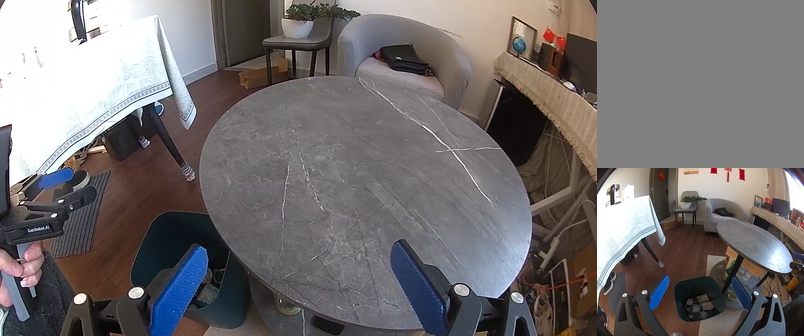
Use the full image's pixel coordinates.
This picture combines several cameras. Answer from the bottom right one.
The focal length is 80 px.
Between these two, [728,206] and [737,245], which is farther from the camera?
[728,206]

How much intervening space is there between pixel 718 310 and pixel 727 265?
0.372m

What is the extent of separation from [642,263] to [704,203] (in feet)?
5.276

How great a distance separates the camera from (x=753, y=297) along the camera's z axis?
2.41 inches

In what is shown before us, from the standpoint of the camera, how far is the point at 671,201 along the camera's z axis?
2.283 meters

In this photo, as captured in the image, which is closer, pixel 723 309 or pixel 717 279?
pixel 723 309

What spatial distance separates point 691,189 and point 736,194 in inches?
38.51

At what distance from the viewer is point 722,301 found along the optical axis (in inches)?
12.71

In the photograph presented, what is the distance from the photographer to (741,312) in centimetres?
44.5

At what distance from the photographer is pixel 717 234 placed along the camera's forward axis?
1432mm

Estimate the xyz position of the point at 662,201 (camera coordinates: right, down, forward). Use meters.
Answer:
(-1.201, -1.657, 1.945)

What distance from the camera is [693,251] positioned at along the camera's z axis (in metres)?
1.038

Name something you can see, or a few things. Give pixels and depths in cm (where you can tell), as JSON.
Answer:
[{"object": "round grey table", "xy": [753, 245], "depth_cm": 24.6}, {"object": "plant", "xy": [686, 207], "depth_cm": 129.8}, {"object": "crumpled paper", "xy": [720, 267], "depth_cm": 66.3}, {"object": "cluttered sideboard", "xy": [778, 222]}, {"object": "grey armchair", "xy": [731, 205], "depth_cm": 127.8}, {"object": "dark teal trash bin", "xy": [699, 298], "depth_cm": 53.2}]

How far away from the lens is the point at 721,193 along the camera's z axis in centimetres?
128.2

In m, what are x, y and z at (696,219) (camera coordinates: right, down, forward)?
(-0.084, -0.780, 1.683)

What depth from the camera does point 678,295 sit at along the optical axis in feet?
1.295

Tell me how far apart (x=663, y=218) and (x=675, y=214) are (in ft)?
4.352

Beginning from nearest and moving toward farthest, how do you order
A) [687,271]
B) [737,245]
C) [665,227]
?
[737,245], [687,271], [665,227]
